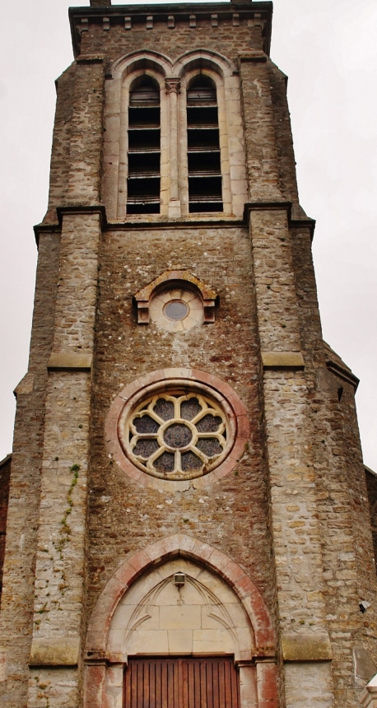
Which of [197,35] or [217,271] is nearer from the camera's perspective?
[217,271]

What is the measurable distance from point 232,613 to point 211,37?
11520 millimetres

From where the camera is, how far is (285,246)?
47.7ft

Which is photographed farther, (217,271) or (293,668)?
(217,271)

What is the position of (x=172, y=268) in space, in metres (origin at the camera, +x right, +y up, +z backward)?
(-0.26, 1.36, -14.64)

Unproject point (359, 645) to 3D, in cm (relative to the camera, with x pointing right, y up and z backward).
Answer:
(223, -379, -1144)

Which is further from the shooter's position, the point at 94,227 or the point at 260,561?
the point at 94,227

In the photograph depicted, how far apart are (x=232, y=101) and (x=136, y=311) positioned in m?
5.26

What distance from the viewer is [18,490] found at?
1277 centimetres

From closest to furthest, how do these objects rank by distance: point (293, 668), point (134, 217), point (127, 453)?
point (293, 668) → point (127, 453) → point (134, 217)

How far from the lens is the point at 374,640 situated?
1170cm

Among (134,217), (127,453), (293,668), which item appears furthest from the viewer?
(134,217)

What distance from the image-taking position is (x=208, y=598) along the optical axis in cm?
1187

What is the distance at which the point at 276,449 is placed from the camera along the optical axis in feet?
40.2

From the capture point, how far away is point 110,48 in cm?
1797

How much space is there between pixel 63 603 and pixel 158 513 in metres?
1.94

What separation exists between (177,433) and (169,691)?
12.2 ft

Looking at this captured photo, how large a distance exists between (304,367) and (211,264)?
274cm

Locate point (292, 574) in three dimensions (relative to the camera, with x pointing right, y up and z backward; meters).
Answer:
(1.32, -2.79, -11.24)

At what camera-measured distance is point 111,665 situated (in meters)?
11.3

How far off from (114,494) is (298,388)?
9.85 ft

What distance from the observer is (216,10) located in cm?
1829

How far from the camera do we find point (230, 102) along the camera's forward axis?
17.2m
